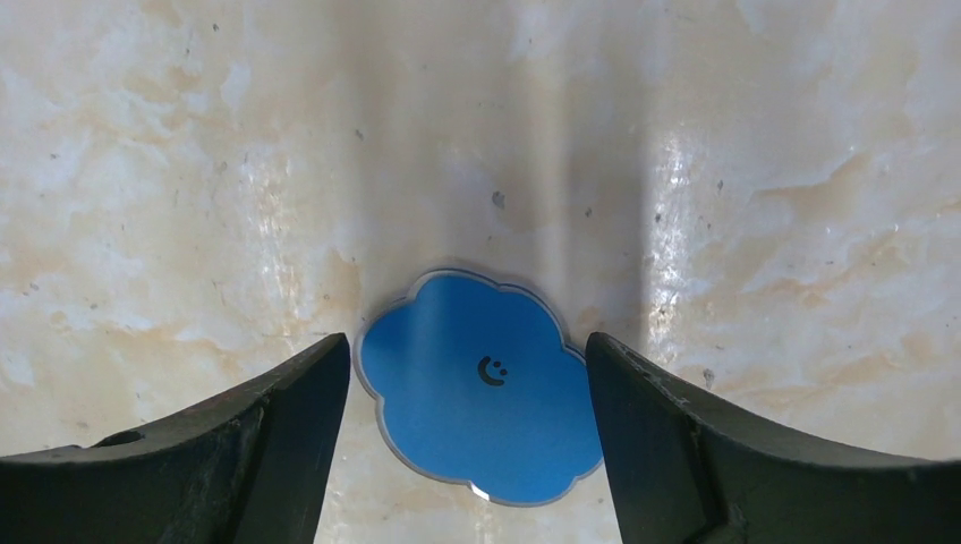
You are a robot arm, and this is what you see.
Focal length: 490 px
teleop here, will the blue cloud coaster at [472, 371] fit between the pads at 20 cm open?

Yes

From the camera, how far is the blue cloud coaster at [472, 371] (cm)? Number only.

15.8

